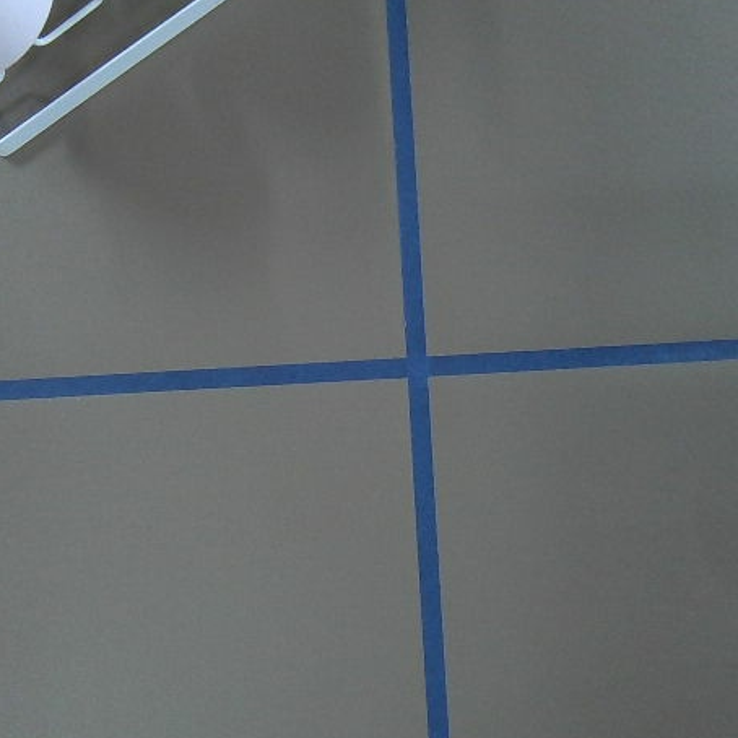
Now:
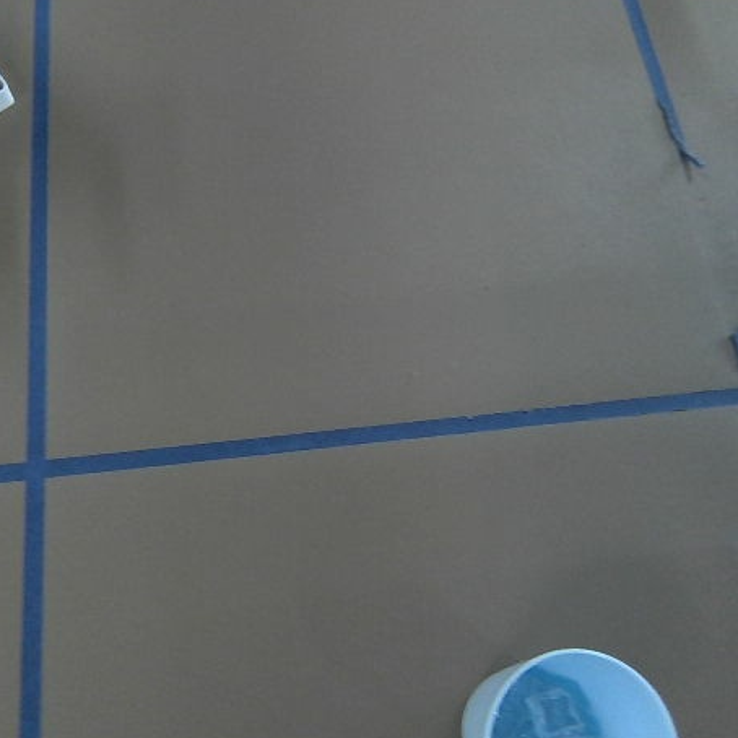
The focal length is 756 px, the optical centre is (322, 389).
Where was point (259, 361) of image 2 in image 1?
[662, 253]
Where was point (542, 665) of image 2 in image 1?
out of view
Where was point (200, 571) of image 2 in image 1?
[593, 484]
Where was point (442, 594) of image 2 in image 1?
out of view
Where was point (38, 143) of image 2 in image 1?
out of view
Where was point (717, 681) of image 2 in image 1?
out of view
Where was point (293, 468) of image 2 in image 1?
[696, 380]
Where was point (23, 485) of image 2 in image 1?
[406, 382]
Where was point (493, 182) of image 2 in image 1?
out of view
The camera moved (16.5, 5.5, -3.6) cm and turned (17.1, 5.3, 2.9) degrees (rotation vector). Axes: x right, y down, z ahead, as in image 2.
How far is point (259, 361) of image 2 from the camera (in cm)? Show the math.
Same point in image 1: (662, 253)
Lens distortion: small
With the camera's turn undone = (662, 253) rotated by (-17.1, -5.3, -2.9) degrees = (576, 467)
Disparity in x = 576 - 259 = 317 px
Pixels from centre = 576 - 322 = 254 px
Depth = (focal length * move right - pixels from centre * move ahead) / disparity = (756 * 16.5 - 254 * (-3.6)) / 317 = (12474 - (-914.4)) / 317 = 13388.4 / 317 = 42.2 cm
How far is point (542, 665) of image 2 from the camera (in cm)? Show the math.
Same point in image 1: out of view, so can't triangulate
Estimated depth ~ 34.3 cm
